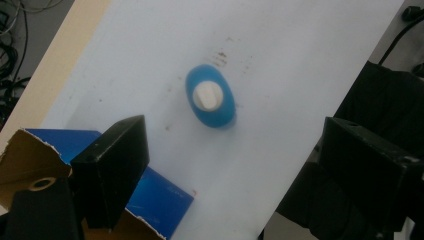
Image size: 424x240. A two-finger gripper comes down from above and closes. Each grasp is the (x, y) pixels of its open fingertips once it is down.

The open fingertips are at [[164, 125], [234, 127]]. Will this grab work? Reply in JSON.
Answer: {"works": false, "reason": "slips"}

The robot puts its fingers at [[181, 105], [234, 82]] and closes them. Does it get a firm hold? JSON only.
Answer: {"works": true}

